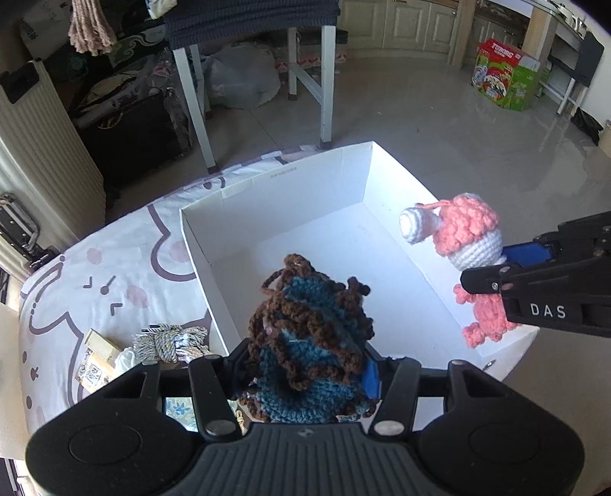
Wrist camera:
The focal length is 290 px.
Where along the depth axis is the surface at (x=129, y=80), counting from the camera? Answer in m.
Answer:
Somewhere near 0.595 meters.
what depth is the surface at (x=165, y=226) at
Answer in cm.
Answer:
42.7 centimeters, roughly.
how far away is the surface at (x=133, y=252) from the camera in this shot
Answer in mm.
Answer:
It's roughly 404 millimeters from the lens.
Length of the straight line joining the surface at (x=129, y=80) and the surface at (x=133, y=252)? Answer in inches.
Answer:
Best guess: 25.9 inches.
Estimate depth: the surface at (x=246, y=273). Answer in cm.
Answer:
The camera is 38.0 centimeters from the surface at (x=246, y=273).
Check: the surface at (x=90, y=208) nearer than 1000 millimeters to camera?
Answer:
Yes.
